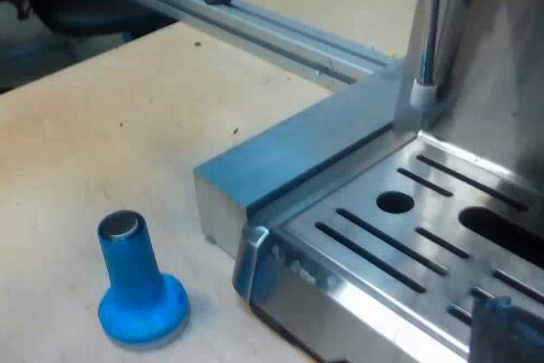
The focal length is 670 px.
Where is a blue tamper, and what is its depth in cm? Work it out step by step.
Pixel: (143, 308)
Edge pixels: (143, 219), (143, 348)
Span in the image = 348 − 219 = 129 px
Actual span ≈ 7.1 cm
Depth = focal length × actual span / span in the image = 670 × 7.1 / 129 = 36.9 cm
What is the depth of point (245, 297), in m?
0.362
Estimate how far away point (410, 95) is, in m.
0.377
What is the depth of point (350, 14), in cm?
65.0
